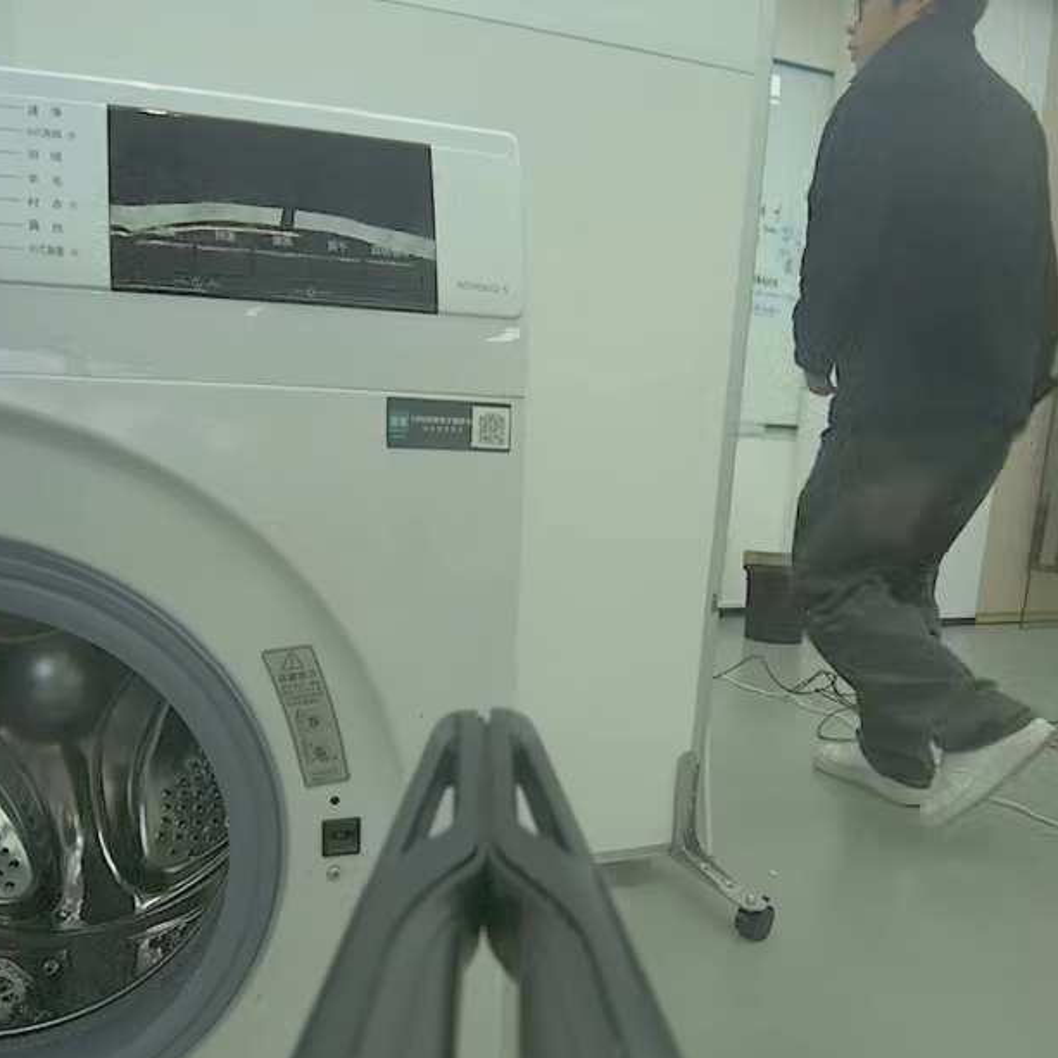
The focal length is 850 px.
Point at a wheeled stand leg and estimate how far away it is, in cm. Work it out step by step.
Position in the image: (689, 843)
Endpoints: (675, 785), (750, 940)
Size in the image = √((750 - 675)² + (940 - 785)²) = 172 px
Actual size ≈ 24.9 cm
Depth = focal length × actual size / size in the image = 850 × 24.9 / 172 = 123.1 cm
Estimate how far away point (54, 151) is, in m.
0.36
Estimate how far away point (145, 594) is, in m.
0.41
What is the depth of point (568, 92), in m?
1.07
